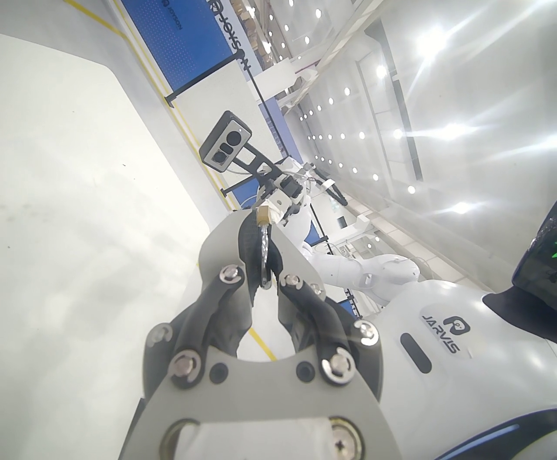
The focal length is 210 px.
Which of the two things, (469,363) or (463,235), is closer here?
(469,363)

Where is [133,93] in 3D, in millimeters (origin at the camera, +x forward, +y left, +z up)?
(2027, 1399, 1384)

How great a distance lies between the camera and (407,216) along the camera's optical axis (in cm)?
582.0

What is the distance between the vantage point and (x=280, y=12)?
5276mm

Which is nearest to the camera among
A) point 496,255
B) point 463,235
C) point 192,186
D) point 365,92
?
point 192,186

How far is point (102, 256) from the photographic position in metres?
0.340

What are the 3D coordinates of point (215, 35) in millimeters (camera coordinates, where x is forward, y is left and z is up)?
(2455, 689, 2414)

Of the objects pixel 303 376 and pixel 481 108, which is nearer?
pixel 303 376

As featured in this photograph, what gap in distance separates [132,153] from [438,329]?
75.5 cm

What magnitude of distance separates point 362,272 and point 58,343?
638mm

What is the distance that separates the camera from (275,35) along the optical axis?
5588 mm

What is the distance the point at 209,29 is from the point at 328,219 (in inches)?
215.02

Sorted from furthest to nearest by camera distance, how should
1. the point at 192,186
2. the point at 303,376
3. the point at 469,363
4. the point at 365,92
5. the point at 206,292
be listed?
the point at 365,92
the point at 192,186
the point at 469,363
the point at 206,292
the point at 303,376

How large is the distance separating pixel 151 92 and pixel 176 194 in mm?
2656

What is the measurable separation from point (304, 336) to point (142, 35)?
12.520 ft

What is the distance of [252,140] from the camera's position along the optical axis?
2.971 metres

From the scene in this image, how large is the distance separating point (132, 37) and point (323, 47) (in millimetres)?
4588

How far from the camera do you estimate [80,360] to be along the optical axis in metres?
0.248

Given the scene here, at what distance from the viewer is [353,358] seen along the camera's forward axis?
66mm

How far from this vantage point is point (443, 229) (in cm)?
487.5

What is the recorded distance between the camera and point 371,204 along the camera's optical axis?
7019 mm

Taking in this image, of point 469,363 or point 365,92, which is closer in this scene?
point 469,363

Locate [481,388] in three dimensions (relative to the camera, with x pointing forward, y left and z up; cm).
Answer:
(24.8, -28.4, -21.4)
